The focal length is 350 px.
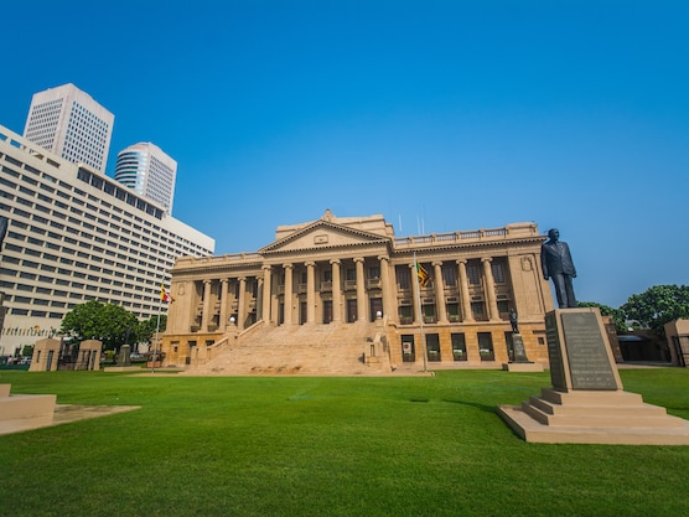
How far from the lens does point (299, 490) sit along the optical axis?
14.7ft

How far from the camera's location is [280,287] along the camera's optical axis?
151ft

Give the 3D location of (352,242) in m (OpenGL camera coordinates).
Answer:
(0.88, 1.86, -41.65)

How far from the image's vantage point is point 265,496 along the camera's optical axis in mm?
4287

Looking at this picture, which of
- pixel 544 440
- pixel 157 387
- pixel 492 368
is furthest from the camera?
pixel 492 368

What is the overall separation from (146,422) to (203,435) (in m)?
2.42

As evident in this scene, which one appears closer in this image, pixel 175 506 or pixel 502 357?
pixel 175 506

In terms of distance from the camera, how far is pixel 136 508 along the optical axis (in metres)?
3.90

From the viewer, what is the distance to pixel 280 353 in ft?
101

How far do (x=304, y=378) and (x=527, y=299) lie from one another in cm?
2884

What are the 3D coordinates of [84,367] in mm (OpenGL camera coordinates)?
(-27271, -11483, -35637)

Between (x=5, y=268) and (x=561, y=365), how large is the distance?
9318 centimetres

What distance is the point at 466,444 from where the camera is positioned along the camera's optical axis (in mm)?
6697

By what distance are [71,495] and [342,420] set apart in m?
5.73

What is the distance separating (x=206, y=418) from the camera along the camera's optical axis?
915 centimetres

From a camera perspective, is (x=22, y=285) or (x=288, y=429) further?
(x=22, y=285)

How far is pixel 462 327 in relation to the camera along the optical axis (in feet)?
133

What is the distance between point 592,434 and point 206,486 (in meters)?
6.78

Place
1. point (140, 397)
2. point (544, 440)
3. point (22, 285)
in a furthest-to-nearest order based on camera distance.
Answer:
point (22, 285) > point (140, 397) > point (544, 440)

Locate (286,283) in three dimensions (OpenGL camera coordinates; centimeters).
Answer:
(-709, -307, -4255)

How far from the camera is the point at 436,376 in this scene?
23.8m

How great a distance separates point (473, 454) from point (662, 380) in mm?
19286

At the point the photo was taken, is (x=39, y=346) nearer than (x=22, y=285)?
Yes
